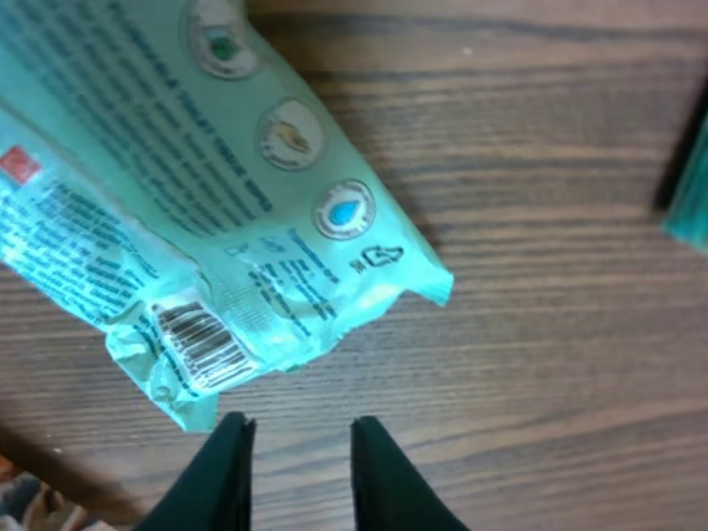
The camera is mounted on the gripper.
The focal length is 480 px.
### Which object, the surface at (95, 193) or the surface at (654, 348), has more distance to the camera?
The more distant is the surface at (654, 348).

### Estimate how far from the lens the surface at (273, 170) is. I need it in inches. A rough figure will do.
The surface at (273, 170) sits about 3 inches away.

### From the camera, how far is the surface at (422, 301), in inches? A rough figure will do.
It's about 5 inches away.

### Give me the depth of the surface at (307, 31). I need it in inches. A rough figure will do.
About 4 inches from the camera.

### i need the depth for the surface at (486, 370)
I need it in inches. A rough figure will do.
Its depth is about 6 inches.

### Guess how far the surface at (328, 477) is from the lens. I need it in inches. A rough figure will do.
Maybe 7 inches.

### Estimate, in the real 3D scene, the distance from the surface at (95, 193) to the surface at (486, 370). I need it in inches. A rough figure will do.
About 5 inches, straight-line.

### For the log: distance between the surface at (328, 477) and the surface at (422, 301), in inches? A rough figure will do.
Best guess: 3 inches.

